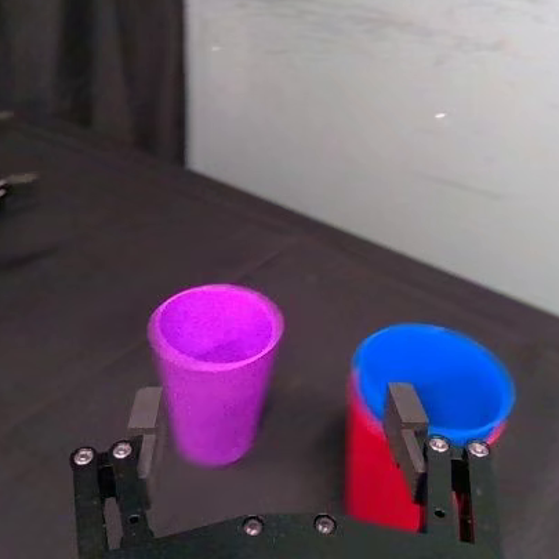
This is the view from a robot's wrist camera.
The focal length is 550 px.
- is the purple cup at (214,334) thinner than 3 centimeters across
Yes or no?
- no
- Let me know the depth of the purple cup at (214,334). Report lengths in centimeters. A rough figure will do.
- Somewhere near 31 centimeters.
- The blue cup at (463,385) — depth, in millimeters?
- It's about 254 millimeters away.
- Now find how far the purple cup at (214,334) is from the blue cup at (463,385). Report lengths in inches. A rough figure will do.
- I'd say 5 inches.
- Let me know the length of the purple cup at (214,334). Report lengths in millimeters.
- 96 millimeters, roughly.
